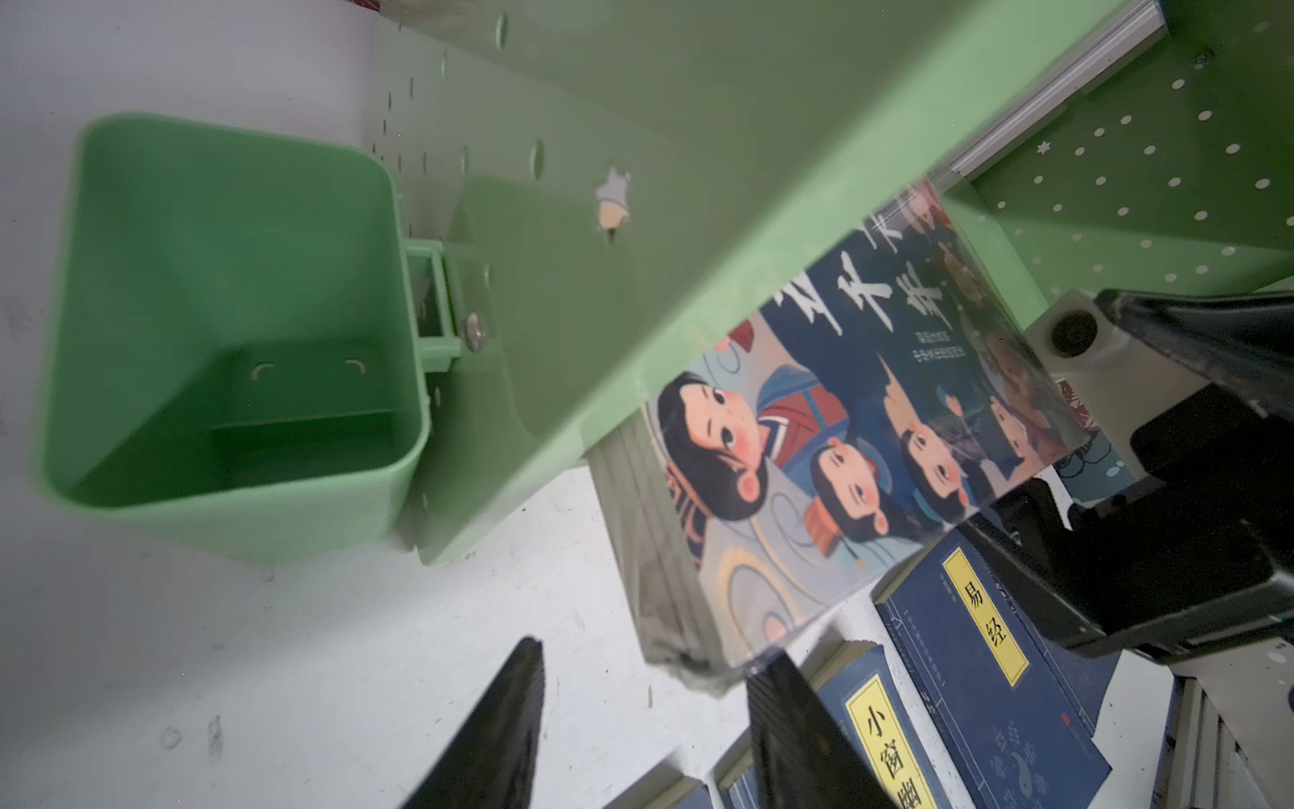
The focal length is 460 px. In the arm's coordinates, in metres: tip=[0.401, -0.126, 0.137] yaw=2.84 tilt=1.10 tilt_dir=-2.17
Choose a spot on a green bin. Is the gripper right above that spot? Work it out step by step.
Green bin: pixel (231, 336)
Spot straight below the gripper: (640, 657)
Offset right in the picture ≈ -0.118 m
Offset up in the picture ≈ 0.102 m
Picture right, in the arm's axes = (cos(yaw), sin(yaw)) = (cos(2.84), sin(2.84)) = (-0.955, 0.297)
Picture up, in the arm's axes = (-sin(yaw), cos(yaw)) = (-0.297, -0.955)
Move = offset right × picture right + offset up × picture up = -0.118 × (-0.955, 0.297) + 0.102 × (-0.297, -0.955) = (0.082, -0.132) m
New position = tip + move = (0.401, -0.126) + (0.082, -0.132) = (0.483, -0.258) m
Distance to move = √(0.082² + (-0.132)²) = 0.155 m
Lined up (within 0.02 m)? 0.155 ≥ 0.02, so no
